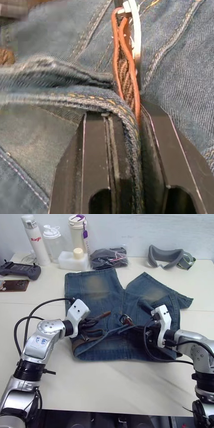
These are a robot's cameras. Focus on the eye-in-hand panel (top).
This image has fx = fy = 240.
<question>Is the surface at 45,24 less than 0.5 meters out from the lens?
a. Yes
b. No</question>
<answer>a.</answer>
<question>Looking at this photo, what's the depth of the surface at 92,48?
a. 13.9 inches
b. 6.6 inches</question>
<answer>b.</answer>
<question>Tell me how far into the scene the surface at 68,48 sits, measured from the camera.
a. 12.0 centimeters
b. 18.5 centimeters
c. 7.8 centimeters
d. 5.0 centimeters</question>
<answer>b.</answer>
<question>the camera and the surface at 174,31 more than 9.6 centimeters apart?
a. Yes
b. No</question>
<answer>a.</answer>
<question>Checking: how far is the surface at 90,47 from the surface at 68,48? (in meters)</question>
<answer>0.024 meters</answer>
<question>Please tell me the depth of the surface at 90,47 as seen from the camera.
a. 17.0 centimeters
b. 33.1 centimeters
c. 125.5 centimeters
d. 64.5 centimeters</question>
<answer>a.</answer>
